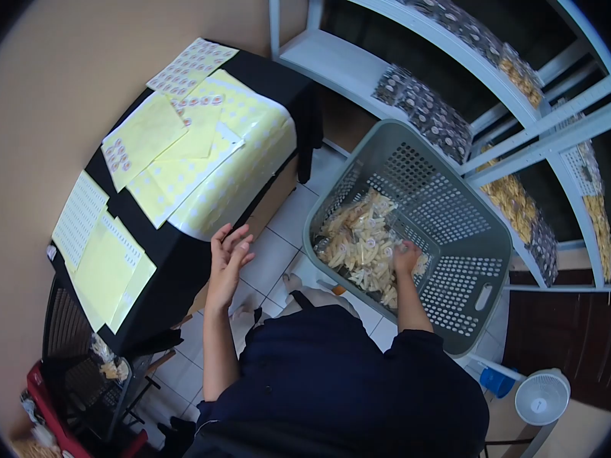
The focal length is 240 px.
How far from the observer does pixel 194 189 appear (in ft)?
1.338

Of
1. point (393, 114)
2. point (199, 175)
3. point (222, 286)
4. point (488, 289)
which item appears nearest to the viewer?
point (222, 286)

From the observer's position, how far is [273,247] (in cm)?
122.2

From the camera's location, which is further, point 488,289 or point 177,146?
point 488,289

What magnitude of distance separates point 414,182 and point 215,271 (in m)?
0.643

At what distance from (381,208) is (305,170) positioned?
365 mm

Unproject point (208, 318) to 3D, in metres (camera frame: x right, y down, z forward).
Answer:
(-0.138, 0.126, 0.298)

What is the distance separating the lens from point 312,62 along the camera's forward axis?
2.495ft

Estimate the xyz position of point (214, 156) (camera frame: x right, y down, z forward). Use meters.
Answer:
(-0.175, -0.143, 0.419)

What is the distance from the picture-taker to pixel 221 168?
0.422 m

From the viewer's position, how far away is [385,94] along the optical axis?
75.9cm

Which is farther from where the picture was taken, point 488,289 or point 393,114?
point 393,114

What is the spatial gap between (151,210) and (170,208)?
0.048m

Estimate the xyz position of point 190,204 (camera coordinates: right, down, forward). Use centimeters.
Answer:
(-21.9, -4.9, 41.0)

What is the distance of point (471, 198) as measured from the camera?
562mm

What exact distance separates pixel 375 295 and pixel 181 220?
0.642 metres

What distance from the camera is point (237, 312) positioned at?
107.0cm

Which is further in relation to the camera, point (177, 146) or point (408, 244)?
point (408, 244)

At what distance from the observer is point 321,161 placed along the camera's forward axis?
1.231 m

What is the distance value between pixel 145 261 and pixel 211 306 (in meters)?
0.206

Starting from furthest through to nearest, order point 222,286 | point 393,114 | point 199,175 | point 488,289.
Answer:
point 393,114 > point 488,289 > point 199,175 > point 222,286

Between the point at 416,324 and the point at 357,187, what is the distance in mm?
560

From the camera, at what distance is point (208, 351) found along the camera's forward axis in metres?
0.294
